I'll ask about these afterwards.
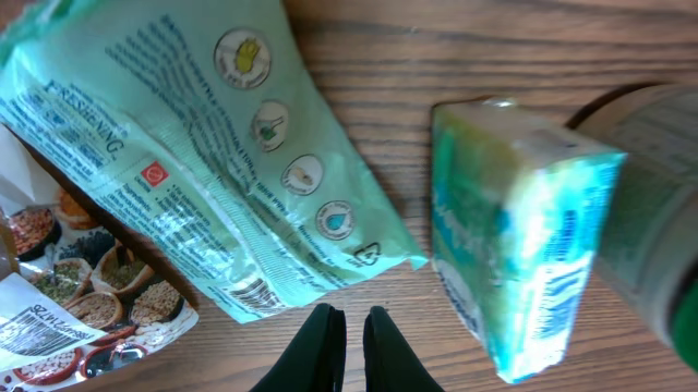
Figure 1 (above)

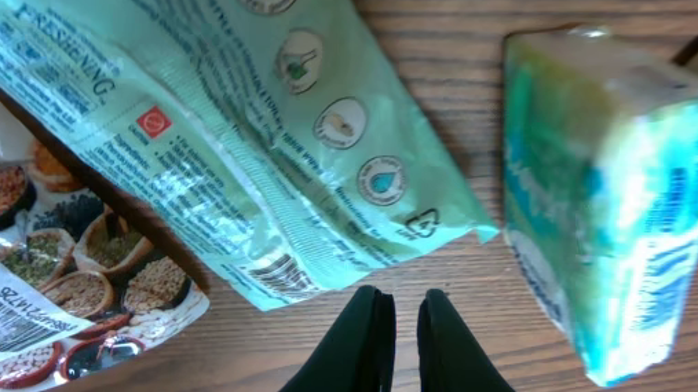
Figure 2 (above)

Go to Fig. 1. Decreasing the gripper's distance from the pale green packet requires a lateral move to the left.
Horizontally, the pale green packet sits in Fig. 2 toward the left.
